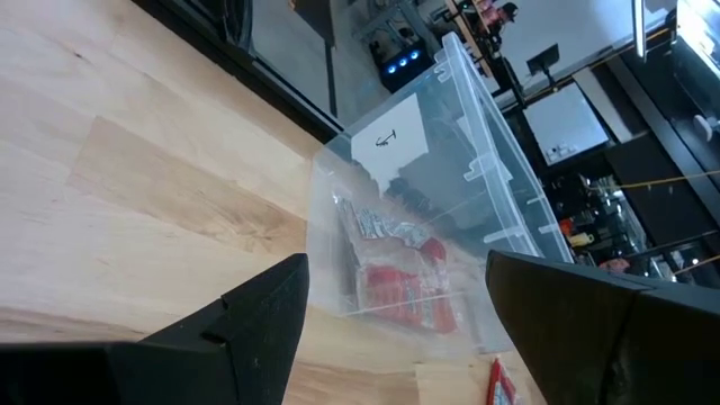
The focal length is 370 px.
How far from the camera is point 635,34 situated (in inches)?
137.02

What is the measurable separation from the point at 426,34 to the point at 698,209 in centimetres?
287.5

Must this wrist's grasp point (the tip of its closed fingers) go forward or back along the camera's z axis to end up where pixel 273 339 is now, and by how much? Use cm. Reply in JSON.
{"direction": "back", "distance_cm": 3.1}

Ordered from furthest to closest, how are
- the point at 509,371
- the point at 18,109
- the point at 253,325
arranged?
1. the point at 509,371
2. the point at 18,109
3. the point at 253,325

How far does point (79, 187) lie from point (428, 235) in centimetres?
18.1

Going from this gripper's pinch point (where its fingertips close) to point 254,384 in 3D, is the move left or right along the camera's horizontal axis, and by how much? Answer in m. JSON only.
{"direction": "left", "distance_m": 0.031}

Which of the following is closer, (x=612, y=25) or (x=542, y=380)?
(x=542, y=380)

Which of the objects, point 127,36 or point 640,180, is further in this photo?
point 640,180

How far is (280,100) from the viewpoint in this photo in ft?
1.036

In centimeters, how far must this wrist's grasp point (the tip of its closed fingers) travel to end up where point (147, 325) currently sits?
12.6

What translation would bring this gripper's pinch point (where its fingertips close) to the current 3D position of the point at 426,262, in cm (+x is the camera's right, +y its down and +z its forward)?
(2.9, 1.6, 11.5)

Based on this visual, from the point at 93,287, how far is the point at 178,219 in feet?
0.177

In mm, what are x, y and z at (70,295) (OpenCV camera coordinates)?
(-118, 36, 146)

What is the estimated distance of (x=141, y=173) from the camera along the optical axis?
0.627 ft

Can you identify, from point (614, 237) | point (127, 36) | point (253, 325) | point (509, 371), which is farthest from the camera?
point (614, 237)

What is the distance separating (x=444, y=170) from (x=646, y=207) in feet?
13.362

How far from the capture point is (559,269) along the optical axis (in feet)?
0.260

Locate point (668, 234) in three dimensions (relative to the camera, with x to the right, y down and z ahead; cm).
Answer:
(276.6, 25.9, 326.1)

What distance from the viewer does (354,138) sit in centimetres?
29.3

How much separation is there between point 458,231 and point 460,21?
318.2cm

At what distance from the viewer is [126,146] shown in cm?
19.0

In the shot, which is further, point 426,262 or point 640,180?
point 640,180

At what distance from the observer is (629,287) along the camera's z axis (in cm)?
6.1

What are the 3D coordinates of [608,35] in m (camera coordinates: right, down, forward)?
(2.416, -1.683, 3.556)

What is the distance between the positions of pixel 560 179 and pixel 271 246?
150.28 inches

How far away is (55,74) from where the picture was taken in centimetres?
17.5

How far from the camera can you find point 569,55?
144.06 inches
